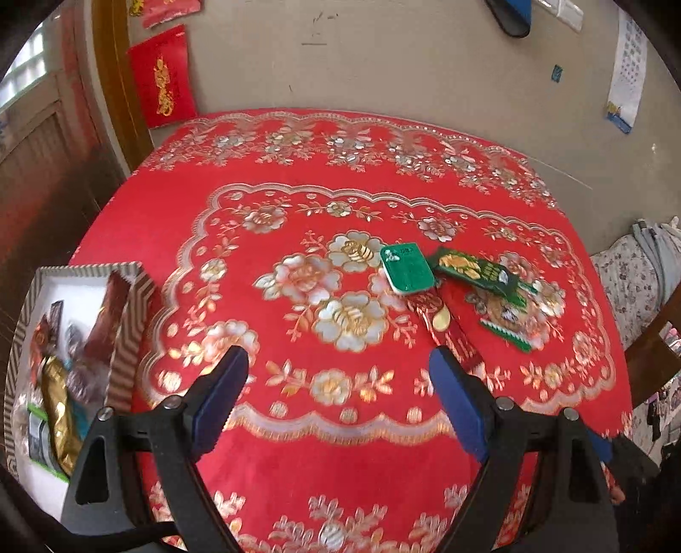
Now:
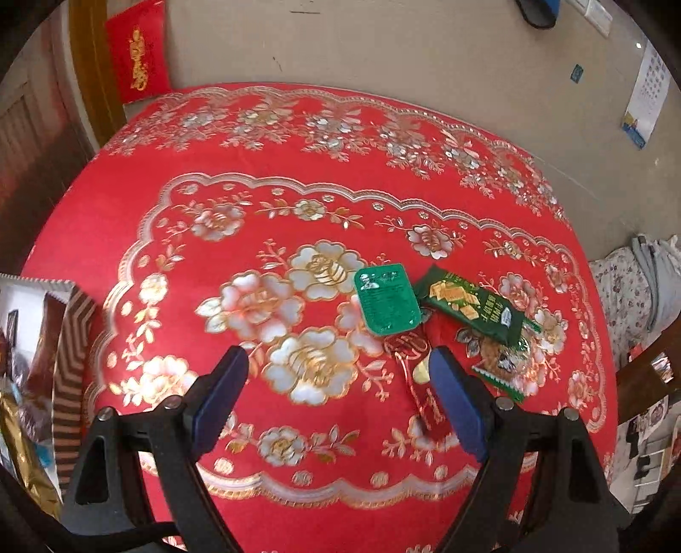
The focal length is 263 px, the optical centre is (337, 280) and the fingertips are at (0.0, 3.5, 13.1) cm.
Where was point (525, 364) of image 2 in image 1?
[527, 320]
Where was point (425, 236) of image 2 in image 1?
[433, 225]
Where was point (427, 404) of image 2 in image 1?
[447, 347]
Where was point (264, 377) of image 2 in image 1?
[314, 330]
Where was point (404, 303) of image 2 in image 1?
[420, 270]
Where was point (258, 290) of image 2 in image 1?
[305, 266]
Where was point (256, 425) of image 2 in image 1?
[308, 370]
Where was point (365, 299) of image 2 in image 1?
[389, 268]
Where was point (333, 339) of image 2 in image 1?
[367, 300]
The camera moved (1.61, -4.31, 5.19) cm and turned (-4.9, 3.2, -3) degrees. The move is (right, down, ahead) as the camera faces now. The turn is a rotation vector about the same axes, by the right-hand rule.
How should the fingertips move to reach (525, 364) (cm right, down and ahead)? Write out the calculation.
Match in image 1: (527, 320)
Lens distortion: too large to triangulate
Depth by eye: about 17.2 cm
Right of the camera: about 15.9 cm
Down from the camera: about 7.1 cm
Offset = (right, down, depth) - fingertips = (15.9, 7.1, 17.2) - (0.0, 3.5, 13.1) = (15.9, 3.6, 4.1) cm
Between the fingers? no
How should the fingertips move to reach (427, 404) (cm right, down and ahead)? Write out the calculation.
Match in image 1: (447, 347)
Lens distortion: too large to triangulate
Depth by eye: about 16.2 cm
Right of the camera: about 6.3 cm
Down from the camera: about 8.7 cm
Offset = (right, down, depth) - fingertips = (6.3, 8.7, 16.2) - (0.0, 3.5, 13.1) = (6.3, 5.2, 3.1) cm
Between the fingers? no
